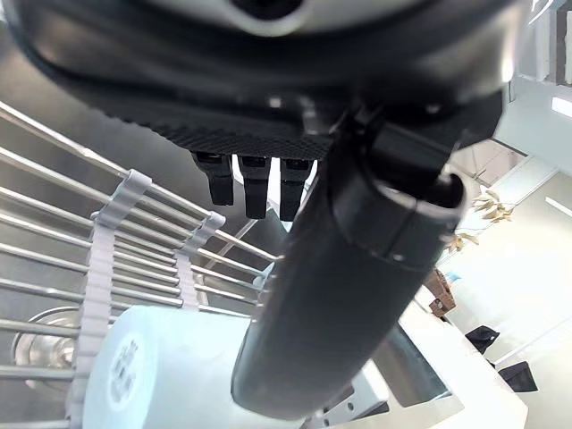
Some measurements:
How far does point 140,320 lie from the point of view of this shot? Reply in plain English.
About 15.5 centimetres from the camera.
How far away from the viewer does point 483,119 sit? Reply in plain English.
Looks like 5.3 centimetres.
What's the distance to point 79,286 from the camera position? Reply in plain English.
23.0 centimetres, roughly.
How far does point 53,215 lie from the point of view of this shot? Reply in plain English.
Close to 23.8 centimetres.
For point 136,332 and point 374,317, whose distance to the camera is larger? Reply in plain English.
Point 136,332 is farther.
Point 264,167 to point 53,215, how far? Reply in plain English.
They're about 22.7 centimetres apart.
